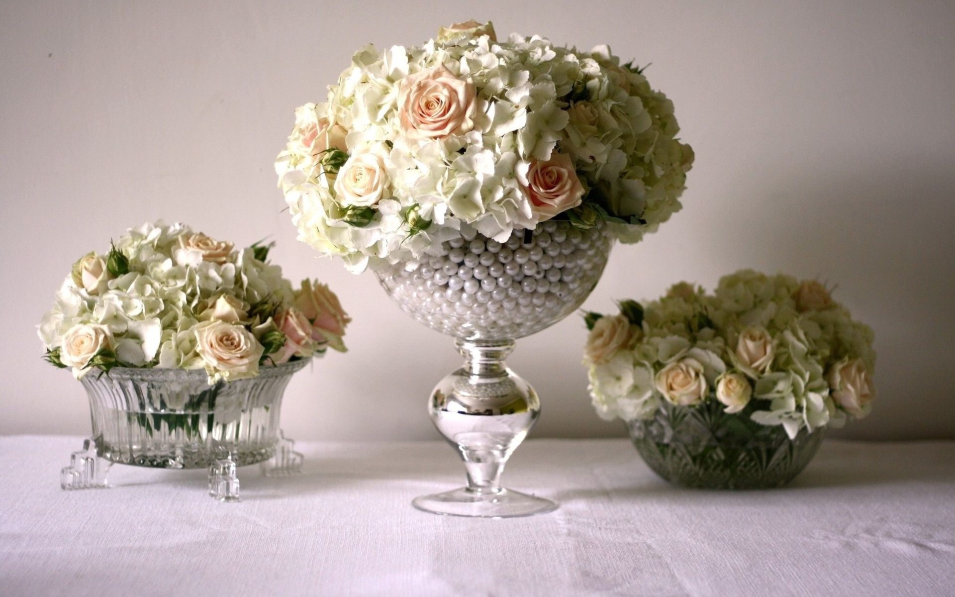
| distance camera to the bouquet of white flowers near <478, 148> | 1.037 m |
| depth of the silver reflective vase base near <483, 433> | 1.176 m |
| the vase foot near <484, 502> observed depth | 1.188 m |
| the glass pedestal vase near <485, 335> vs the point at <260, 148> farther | the point at <260, 148> |
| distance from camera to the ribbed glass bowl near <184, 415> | 1.211 m |
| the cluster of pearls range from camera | 1.103 m |
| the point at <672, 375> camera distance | 1.199 m |
